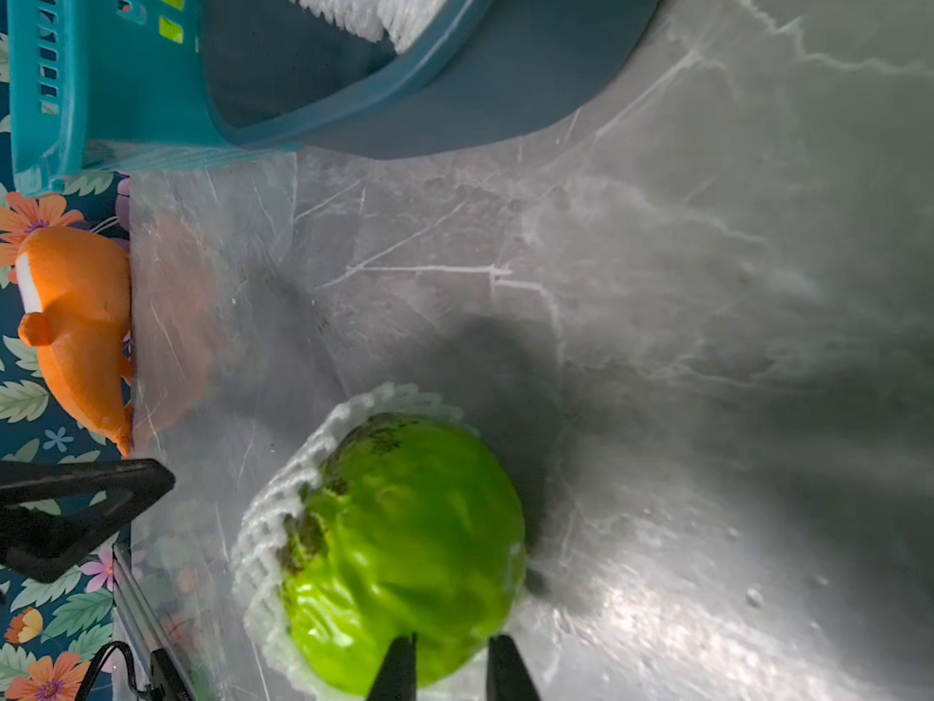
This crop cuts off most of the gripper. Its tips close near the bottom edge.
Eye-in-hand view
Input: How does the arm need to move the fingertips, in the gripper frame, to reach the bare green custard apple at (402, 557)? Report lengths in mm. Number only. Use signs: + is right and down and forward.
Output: (-9, -1, +25)
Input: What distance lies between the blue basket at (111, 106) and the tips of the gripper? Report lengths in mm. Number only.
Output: 190
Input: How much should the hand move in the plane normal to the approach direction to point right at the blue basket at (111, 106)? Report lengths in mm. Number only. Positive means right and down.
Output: (-112, -93)
